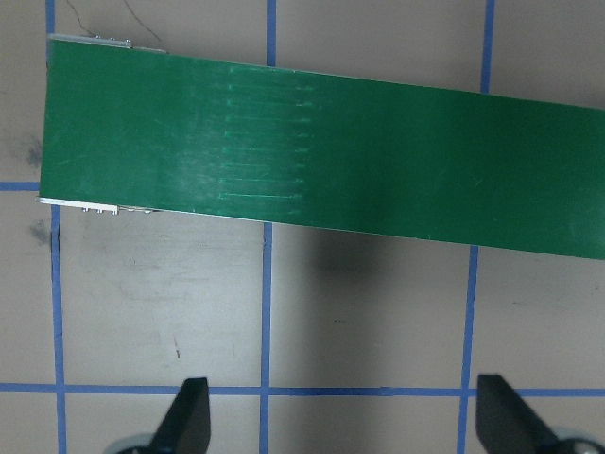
<question>At what distance from the camera does the point at 424,358 appear, in meters?</question>
<answer>0.525</answer>
<question>Which one is closer up, the point at 63,78 or the point at 315,419?</question>
<answer>point at 63,78</answer>
<question>distance camera the point at 529,276
[meters]</question>
<answer>0.518</answer>
